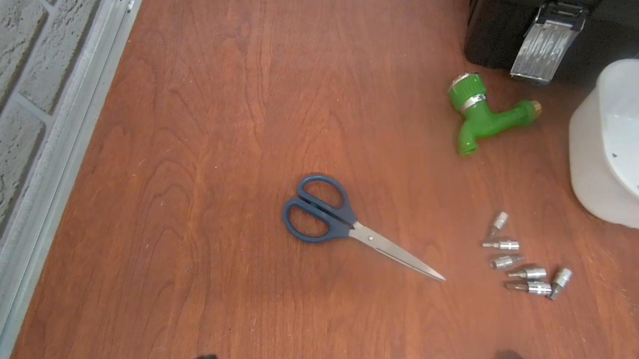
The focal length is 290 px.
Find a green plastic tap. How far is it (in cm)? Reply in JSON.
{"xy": [484, 114], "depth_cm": 32.2}
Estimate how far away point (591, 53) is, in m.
0.330
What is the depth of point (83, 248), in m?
0.277
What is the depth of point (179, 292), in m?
0.264
